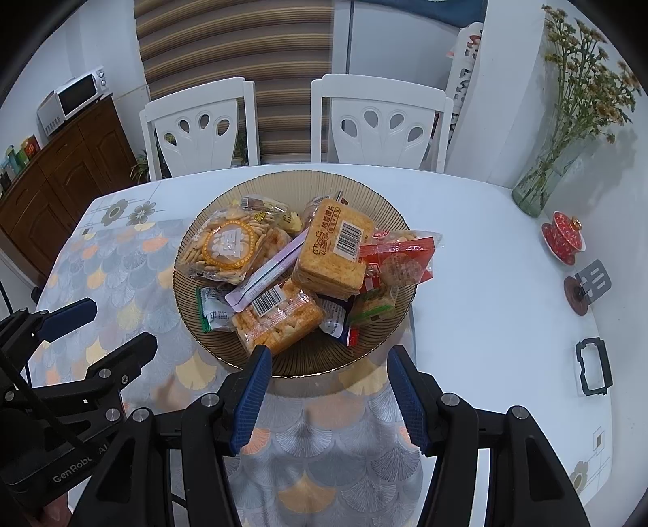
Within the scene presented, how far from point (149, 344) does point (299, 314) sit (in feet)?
0.404

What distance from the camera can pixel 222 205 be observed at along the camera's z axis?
0.952ft

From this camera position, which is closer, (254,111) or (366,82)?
(366,82)

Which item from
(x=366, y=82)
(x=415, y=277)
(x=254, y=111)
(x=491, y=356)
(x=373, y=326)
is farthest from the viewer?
(x=254, y=111)

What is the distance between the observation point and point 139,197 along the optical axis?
433mm

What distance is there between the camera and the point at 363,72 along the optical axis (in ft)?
2.189

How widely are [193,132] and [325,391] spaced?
708 mm

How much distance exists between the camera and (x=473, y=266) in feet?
1.127

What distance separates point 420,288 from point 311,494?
28.2 cm

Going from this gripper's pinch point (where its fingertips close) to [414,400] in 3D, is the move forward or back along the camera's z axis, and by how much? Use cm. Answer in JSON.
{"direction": "back", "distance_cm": 5.0}

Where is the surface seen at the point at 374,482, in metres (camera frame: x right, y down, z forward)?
(0.049, 0.196, 0.192)

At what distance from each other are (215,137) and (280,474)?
737 mm

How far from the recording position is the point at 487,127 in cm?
43.3

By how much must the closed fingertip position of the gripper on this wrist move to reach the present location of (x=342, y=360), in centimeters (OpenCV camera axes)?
(1.4, 3.0, 8.9)

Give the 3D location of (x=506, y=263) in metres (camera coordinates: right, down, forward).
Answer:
(0.316, -0.040, 0.353)

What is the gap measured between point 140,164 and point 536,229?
7.168 feet

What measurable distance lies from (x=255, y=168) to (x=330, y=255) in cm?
37.8

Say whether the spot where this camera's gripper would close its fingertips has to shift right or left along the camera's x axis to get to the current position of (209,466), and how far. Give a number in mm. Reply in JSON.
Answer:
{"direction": "left", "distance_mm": 31}

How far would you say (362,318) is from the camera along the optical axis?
23.7cm

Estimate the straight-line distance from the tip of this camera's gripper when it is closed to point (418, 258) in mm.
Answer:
108

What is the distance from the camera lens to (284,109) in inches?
52.85

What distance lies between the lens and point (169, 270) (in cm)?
31.3

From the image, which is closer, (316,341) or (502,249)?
(316,341)

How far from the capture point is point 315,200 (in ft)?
0.891

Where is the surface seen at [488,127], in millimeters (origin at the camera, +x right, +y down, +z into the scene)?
(406, -398, 428)

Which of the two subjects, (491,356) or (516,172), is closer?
(491,356)

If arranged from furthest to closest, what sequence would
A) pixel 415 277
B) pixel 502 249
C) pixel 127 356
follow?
pixel 502 249 > pixel 415 277 > pixel 127 356
